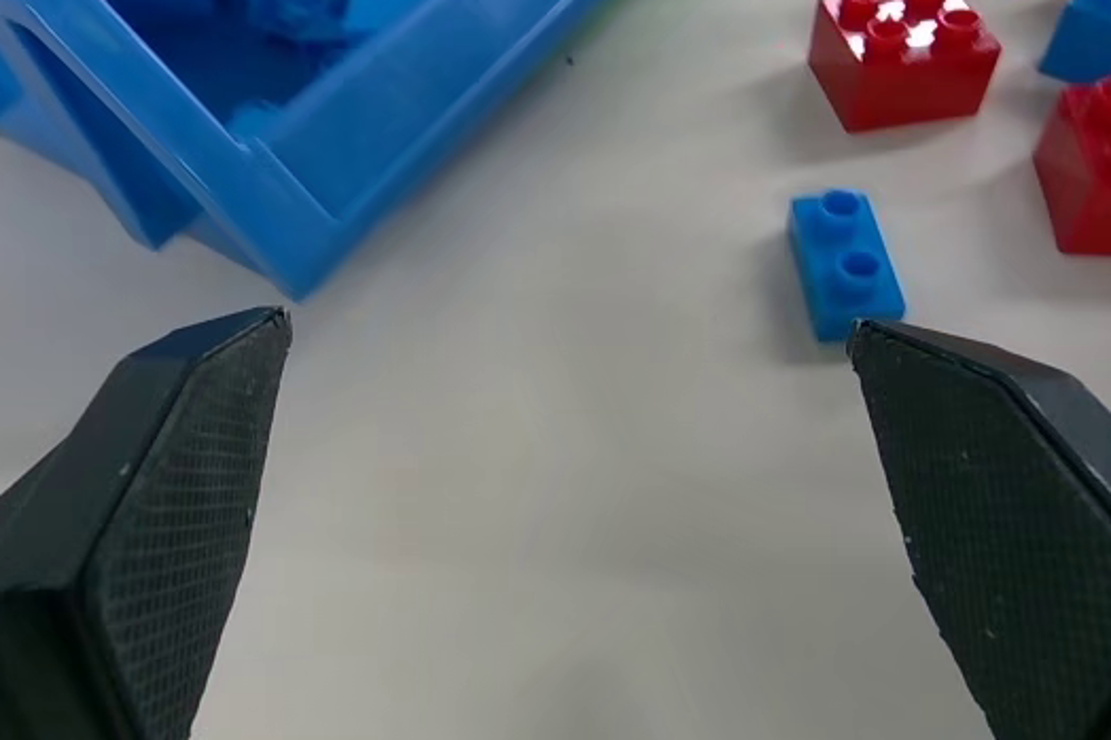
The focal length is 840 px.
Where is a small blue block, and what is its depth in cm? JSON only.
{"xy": [849, 285], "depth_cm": 15.5}
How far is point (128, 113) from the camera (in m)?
0.148
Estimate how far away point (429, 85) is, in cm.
17.9
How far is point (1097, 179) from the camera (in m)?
0.159
